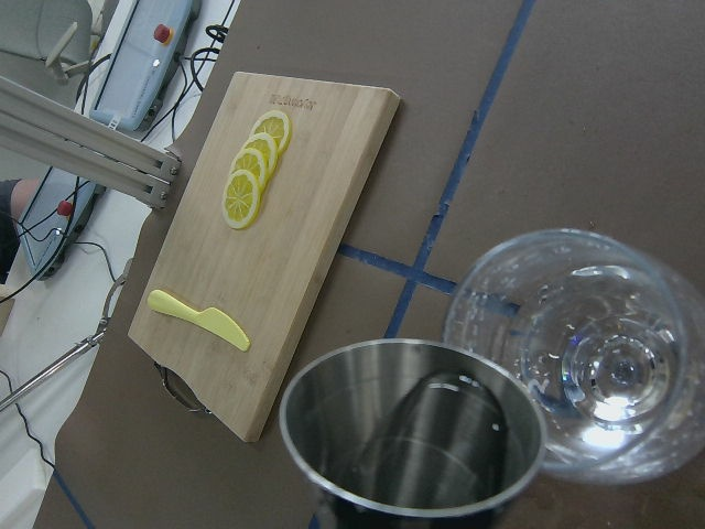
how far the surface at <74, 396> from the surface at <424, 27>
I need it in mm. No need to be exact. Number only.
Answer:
804
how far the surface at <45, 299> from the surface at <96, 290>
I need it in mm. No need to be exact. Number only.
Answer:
199
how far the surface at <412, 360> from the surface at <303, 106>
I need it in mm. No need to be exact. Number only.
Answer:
366
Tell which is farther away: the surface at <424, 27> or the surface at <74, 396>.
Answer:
surface at <74, 396>
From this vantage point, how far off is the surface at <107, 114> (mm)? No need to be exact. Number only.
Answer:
982
